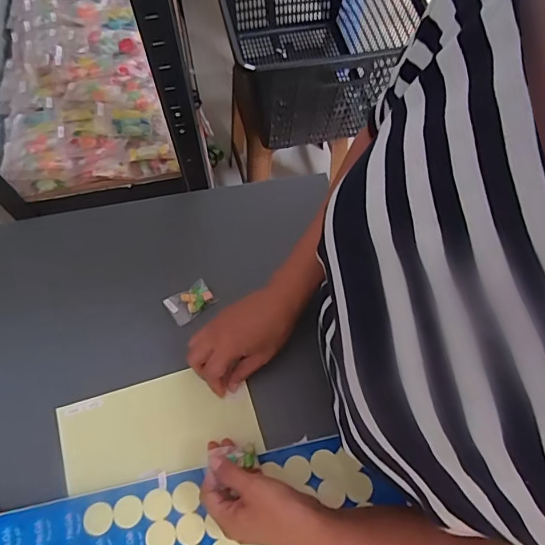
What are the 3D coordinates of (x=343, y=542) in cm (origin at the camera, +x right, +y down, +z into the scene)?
(5.9, 22.8, 37.2)

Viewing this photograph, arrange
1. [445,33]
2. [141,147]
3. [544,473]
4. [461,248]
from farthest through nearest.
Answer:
1. [141,147]
2. [445,33]
3. [461,248]
4. [544,473]

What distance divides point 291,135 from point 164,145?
477mm

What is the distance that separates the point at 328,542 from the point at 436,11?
1.341ft

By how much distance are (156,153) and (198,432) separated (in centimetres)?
38.9

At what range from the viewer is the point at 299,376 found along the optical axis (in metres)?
0.512

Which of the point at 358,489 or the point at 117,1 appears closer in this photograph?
the point at 358,489

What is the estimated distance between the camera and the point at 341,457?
1.550 ft

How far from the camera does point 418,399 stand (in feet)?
0.815

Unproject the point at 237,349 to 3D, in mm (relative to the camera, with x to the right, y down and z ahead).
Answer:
(-36, 81, 464)

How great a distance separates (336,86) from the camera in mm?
924

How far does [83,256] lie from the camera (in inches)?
22.66

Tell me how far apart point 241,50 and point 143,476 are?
1.126 meters

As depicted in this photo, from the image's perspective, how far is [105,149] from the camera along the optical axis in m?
0.641

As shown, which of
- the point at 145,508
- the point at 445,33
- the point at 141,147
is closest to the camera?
the point at 445,33

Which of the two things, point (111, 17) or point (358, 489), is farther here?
point (111, 17)

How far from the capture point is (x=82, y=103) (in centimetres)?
64.9

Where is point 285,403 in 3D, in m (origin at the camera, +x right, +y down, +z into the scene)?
(0.015, 0.148, 0.501)

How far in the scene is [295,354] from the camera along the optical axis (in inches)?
20.46

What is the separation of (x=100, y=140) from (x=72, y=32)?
0.216 metres

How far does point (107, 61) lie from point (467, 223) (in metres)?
0.659

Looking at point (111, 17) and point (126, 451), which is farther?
point (111, 17)

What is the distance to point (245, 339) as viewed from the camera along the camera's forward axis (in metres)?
0.463
